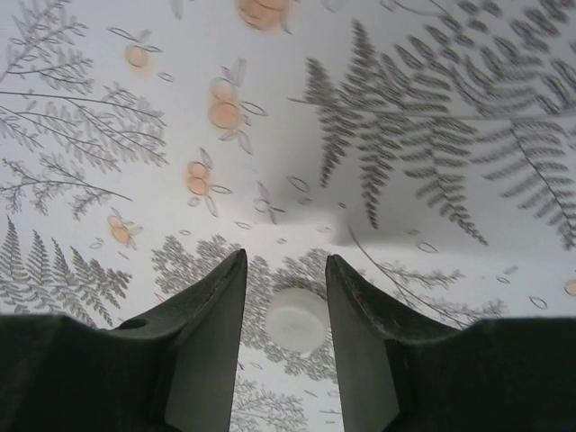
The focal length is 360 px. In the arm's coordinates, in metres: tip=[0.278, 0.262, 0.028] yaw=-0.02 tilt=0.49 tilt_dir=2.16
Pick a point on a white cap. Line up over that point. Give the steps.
White cap: at (295, 320)
Where the gripper would land: (296, 240)
Error right in the picture: about 0.001 m
Error up in the picture: about -0.047 m
Picture right, in the arm's axes = (cos(yaw), sin(yaw)) = (cos(-0.02), sin(-0.02)) = (1.000, -0.020)
Picture up, in the arm's axes = (-sin(yaw), cos(yaw)) = (0.020, 1.000)
Move = error right * picture right + error up * picture up = 0.001 * (1.000, -0.020) + (-0.047) * (0.020, 1.000) = (0.000, -0.047) m
New position = tip + move = (0.278, 0.262) + (0.000, -0.047) = (0.278, 0.215) m
Distance to move = sqrt(0.000^2 + (-0.047)^2) = 0.047 m
Lined up before the move (within 0.02 m)? 0.047 >= 0.02, so no
